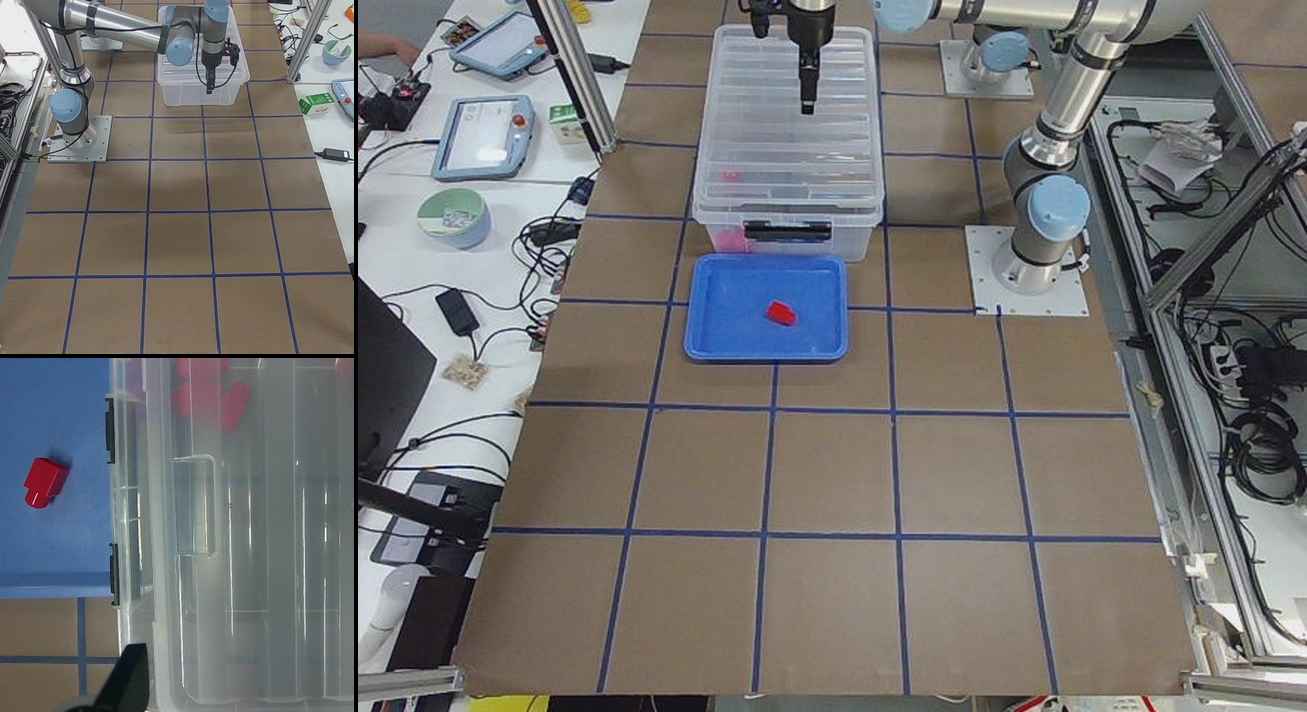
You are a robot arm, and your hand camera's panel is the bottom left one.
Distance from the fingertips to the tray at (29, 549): 431 millimeters.
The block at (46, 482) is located 392 millimeters from the end effector's fingertips.
